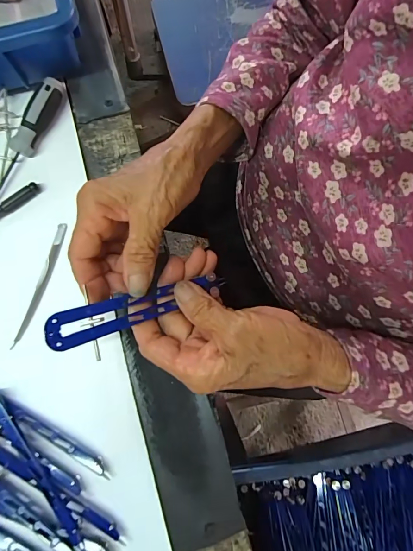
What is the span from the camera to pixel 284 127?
0.846ft

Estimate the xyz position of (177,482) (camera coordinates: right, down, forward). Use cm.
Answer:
(-2.3, 14.1, 27.2)

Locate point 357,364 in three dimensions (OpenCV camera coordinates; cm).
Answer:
(9.2, 4.9, 22.6)

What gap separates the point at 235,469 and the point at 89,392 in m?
0.18

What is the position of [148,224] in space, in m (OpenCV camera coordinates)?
(-0.036, -0.035, 0.207)

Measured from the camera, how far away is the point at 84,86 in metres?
0.32

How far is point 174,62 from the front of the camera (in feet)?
2.98

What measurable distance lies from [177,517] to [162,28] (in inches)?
44.46

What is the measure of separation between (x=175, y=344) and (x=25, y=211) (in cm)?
19.3

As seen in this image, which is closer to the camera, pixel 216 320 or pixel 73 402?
pixel 216 320

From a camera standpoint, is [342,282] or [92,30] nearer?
[342,282]

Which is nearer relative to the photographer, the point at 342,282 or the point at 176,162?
the point at 176,162

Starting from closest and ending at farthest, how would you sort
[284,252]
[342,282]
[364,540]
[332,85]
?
[332,85] → [342,282] → [284,252] → [364,540]

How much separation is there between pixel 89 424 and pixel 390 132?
29.5 cm

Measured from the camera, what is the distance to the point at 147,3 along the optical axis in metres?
1.11

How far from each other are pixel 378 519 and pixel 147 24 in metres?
1.43

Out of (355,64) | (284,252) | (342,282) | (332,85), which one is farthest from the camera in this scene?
(284,252)

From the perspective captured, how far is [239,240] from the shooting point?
0.41 m

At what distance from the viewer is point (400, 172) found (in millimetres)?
198

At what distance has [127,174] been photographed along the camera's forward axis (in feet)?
0.69

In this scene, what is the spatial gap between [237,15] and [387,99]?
3.451ft

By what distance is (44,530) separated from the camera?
26.8cm

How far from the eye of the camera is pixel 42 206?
30.2 cm
